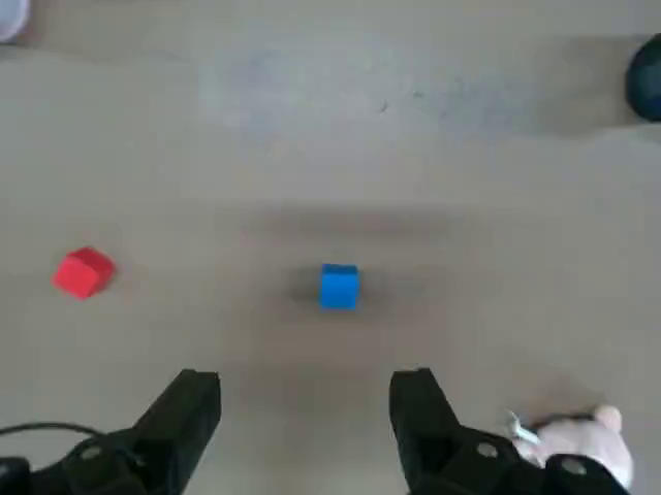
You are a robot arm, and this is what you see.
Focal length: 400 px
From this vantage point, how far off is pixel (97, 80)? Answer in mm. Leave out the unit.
373

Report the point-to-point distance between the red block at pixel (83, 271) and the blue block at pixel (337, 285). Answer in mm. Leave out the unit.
247

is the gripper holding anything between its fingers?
no, there's nothing between the fingers.

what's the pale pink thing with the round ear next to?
the right gripper finger

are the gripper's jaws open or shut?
the jaws are wide open.

